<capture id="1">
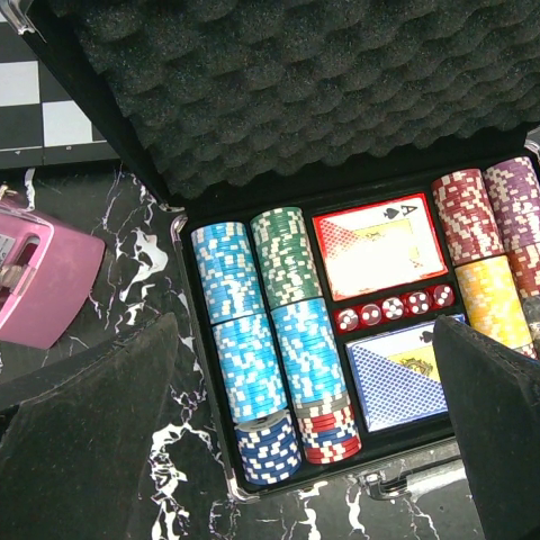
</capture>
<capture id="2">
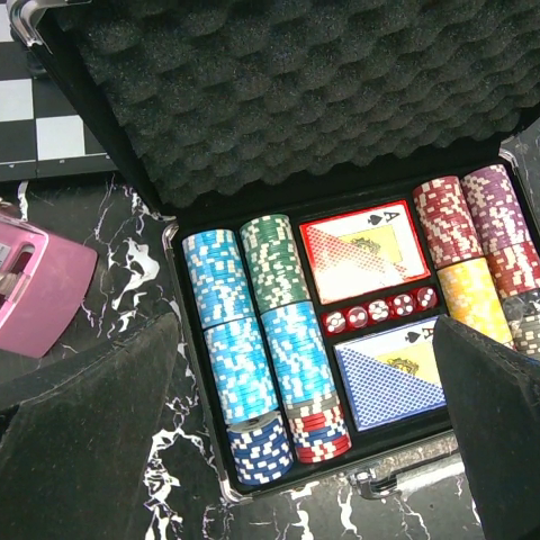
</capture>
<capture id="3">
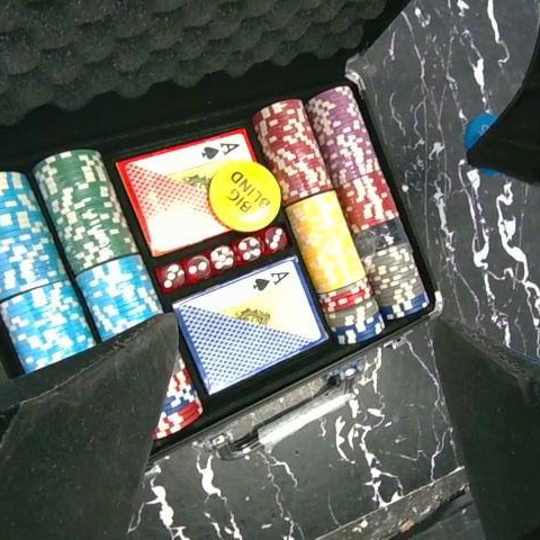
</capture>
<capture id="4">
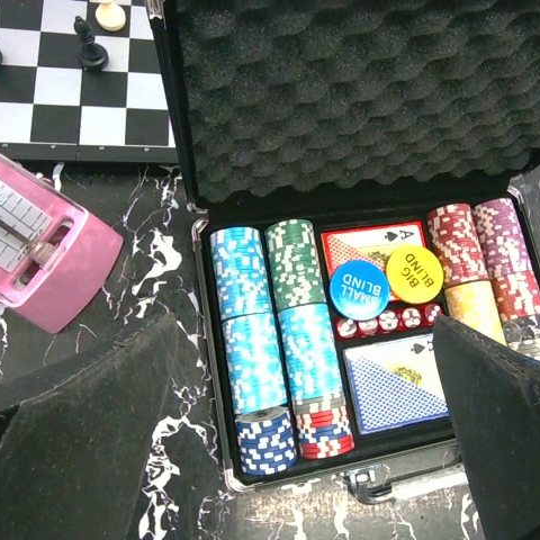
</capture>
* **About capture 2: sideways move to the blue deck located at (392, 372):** 63 millimetres to the right
